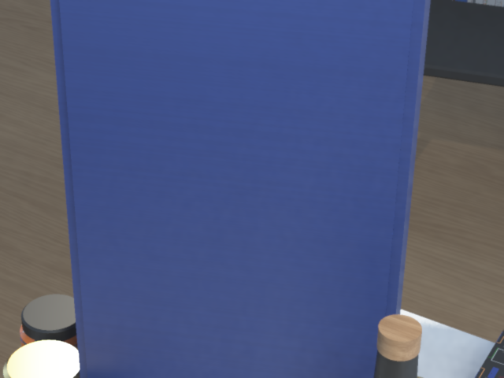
depth of pixel (54, 290)	287.8 cm.
d(pixel (172, 220), pixel (54, 290))	197.2 cm.
farther target (pixel (53, 335), pixel (1, 372))	Pixel (1, 372).
pixel (72, 313) depth estimate	115.1 cm.
nearer the camera, pixel (172, 220) or pixel (40, 317)	Pixel (172, 220).
